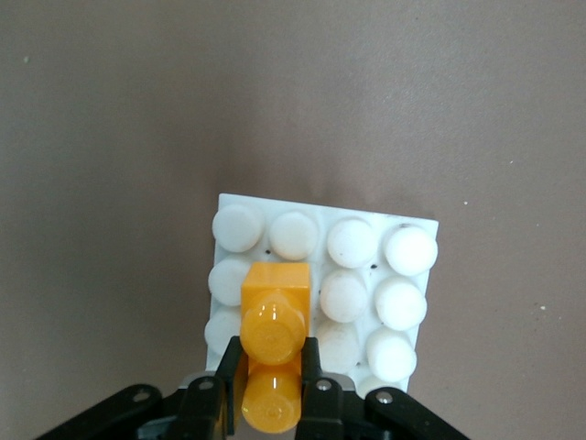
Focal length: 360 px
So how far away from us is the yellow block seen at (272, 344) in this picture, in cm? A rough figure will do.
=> Roughly 13 centimeters.
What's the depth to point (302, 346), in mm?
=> Roughly 140 millimeters.
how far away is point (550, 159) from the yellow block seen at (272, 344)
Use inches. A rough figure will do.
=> Roughly 7 inches.
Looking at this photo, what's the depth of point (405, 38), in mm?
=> Roughly 188 millimeters.
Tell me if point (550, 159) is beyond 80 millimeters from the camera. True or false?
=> True.
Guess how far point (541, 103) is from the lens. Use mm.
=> Roughly 186 millimeters.
